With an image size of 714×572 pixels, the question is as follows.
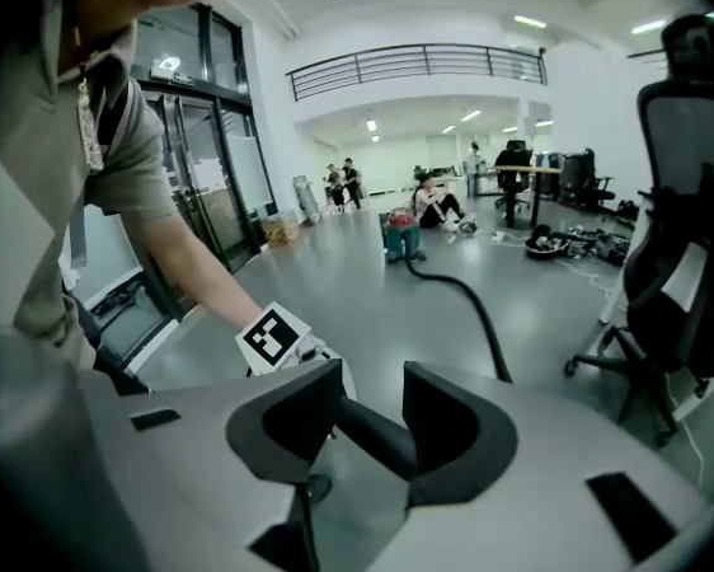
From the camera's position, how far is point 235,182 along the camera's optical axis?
7.732ft

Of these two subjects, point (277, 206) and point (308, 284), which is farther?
point (277, 206)

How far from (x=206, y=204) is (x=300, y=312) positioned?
1.97 metres

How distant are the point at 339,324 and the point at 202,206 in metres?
2.25

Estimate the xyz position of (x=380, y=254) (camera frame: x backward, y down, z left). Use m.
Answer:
(-2.160, -0.356, -0.267)

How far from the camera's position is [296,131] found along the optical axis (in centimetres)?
353.9

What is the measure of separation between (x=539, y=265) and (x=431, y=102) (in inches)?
157.04

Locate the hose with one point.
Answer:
(369, 436)

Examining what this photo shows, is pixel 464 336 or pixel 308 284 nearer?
pixel 464 336

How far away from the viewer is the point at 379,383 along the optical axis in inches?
33.79

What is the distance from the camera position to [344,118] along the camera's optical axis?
3.55 meters

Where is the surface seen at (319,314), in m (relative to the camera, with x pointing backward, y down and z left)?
(-1.410, 0.212, 0.277)

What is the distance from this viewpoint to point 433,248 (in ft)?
6.66

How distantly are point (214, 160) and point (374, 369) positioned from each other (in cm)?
309.6

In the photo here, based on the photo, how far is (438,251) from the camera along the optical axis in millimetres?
1950

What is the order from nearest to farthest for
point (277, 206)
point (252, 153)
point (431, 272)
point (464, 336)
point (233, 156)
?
point (464, 336)
point (431, 272)
point (233, 156)
point (252, 153)
point (277, 206)

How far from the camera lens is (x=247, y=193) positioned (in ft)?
8.97

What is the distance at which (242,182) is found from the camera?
257.9 centimetres

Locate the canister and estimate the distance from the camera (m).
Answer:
[400, 238], 1.672 m
